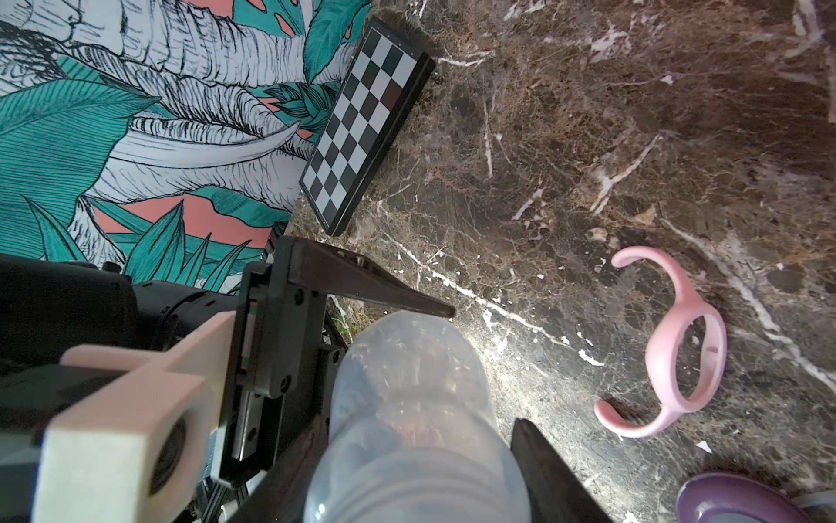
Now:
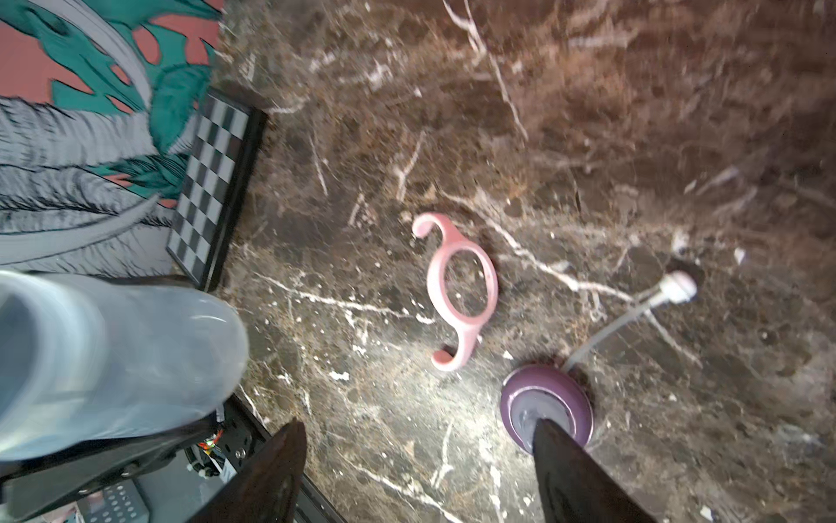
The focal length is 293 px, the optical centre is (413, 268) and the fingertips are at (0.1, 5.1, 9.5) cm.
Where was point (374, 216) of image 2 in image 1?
[551, 220]
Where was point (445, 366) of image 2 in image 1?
[619, 429]
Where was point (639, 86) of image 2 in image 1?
out of view
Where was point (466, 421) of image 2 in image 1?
[614, 485]
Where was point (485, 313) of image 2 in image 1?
[702, 397]
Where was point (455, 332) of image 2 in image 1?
[643, 398]
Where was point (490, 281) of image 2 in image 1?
[715, 358]
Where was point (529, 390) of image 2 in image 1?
[741, 512]
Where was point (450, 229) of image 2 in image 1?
[686, 283]
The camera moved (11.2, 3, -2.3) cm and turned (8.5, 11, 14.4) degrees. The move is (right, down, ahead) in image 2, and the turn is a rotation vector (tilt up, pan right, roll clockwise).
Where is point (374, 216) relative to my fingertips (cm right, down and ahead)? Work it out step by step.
Same point in image 1: (551, 220)
Lens distortion: small
Corrected for the turn = (551, 220) rotated by (-8.5, -11, -14.4) degrees = (476, 242)
Parallax in x = 476 - 374 = 102 px
Pixels from centre = 476 - 413 = 63 px
Depth = (focal length * move right - pixels from centre * move ahead) / parallax = (293 * 11.2 - 63 * (-2.3)) / 102 = (3281.6 - (-144.9)) / 102 = 3426.5 / 102 = 33.6 cm
Right of the camera ≈ -4.5 cm
Down from the camera ≈ -5.6 cm
Offset = (right, down, depth) - fingertips = (-4.5, -5.6, 33.6) - (0.1, 5.1, 9.5) = (-4.6, -10.7, 24.1) cm
Between the fingers? no
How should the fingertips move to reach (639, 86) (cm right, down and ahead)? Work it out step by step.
Same point in image 1: out of view, so can't triangulate
Depth by eye ≈ 21.4 cm
Right of the camera ≈ 16.5 cm
Down from the camera ≈ -12.4 cm
Offset = (right, down, depth) - fingertips = (16.5, -12.4, 21.4) - (0.1, 5.1, 9.5) = (16.4, -17.5, 11.9) cm
Between the fingers? no
